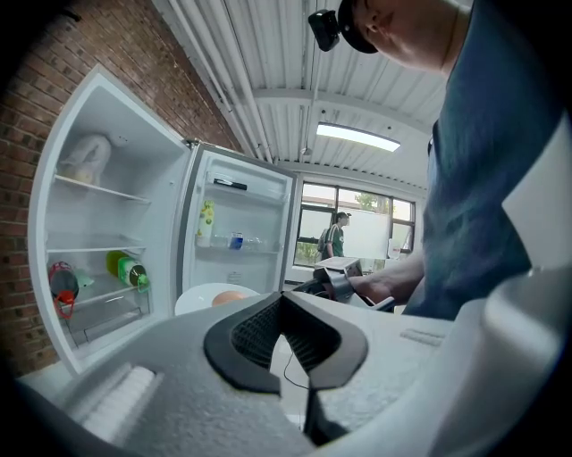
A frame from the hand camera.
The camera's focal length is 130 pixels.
The point at (x=216, y=112) is at a depth of 125 cm.
The camera sees the point at (x=275, y=241) at a depth of 62 cm.
From the viewpoint of this photo, the point at (x=367, y=205) is 321 cm away.
The photo places the point at (x=231, y=162) at a depth of 51 cm.
